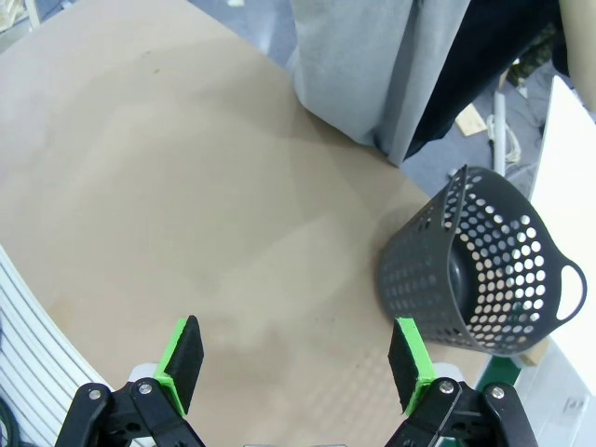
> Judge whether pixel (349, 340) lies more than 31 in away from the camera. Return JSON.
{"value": false}
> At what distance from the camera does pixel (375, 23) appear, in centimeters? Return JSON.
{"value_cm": 34.6}
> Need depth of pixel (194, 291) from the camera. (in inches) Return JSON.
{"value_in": 17.8}
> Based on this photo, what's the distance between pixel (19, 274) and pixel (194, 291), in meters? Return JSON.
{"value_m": 0.284}
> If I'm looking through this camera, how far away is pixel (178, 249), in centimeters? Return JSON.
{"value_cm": 46.1}
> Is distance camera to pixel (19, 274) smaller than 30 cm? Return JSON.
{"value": false}
